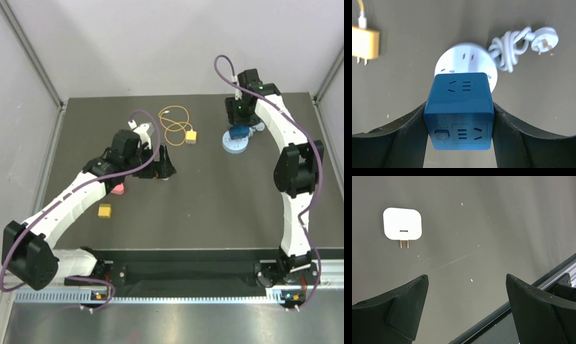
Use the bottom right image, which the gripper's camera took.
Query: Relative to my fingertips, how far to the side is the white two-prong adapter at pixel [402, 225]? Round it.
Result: 12 centimeters to the left.
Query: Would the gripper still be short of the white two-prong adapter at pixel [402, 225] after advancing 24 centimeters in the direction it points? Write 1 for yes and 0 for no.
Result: 0
